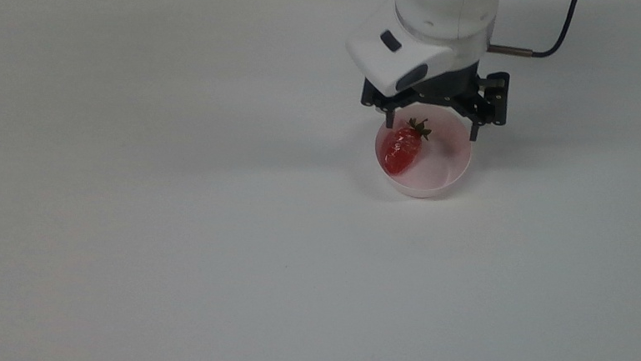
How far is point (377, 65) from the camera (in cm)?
61.7
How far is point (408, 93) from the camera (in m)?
0.74
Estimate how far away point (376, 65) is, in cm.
61.7
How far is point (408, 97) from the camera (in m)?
0.74
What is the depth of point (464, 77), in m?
0.68
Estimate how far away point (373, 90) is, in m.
0.75
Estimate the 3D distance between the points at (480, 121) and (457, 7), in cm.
21.6
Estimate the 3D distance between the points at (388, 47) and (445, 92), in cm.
9.1
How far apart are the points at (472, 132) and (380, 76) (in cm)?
20.5
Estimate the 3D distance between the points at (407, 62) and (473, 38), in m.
0.06
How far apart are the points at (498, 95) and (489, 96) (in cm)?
1.5
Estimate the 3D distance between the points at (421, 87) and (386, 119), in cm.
11.9
